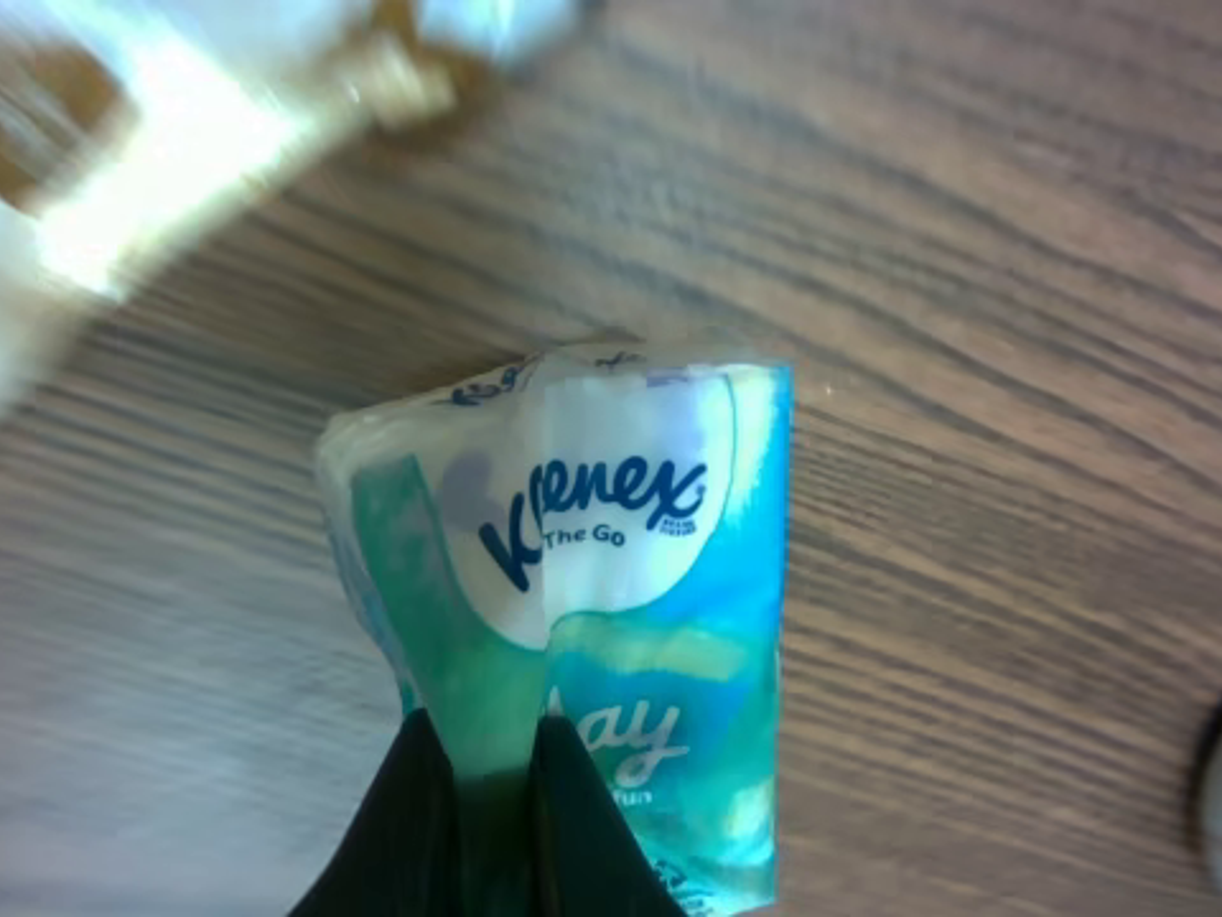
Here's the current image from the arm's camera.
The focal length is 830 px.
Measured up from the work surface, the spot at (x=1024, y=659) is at 0.0 centimeters.
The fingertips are 5.3 centimeters off the work surface.
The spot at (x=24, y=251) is 1.5 centimeters above the work surface.
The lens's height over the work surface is 13.7 centimeters.
